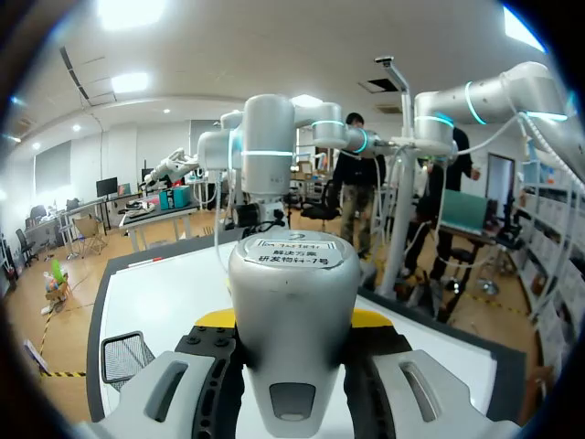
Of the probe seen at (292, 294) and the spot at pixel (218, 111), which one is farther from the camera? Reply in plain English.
Out of the spot at pixel (218, 111) and the probe seen at (292, 294), the one further from the camera is the spot at pixel (218, 111).

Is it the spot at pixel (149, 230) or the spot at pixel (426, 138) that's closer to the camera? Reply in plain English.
In this photo, of the spot at pixel (149, 230) and the spot at pixel (426, 138), the one closer to the camera is the spot at pixel (426, 138).

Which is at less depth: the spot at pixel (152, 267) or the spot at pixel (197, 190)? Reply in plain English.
Of the spot at pixel (152, 267) and the spot at pixel (197, 190), the one in front from the camera's view is the spot at pixel (152, 267).

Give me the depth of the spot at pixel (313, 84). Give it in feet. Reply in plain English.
By my estimate, the spot at pixel (313, 84) is 9.3 feet from the camera.

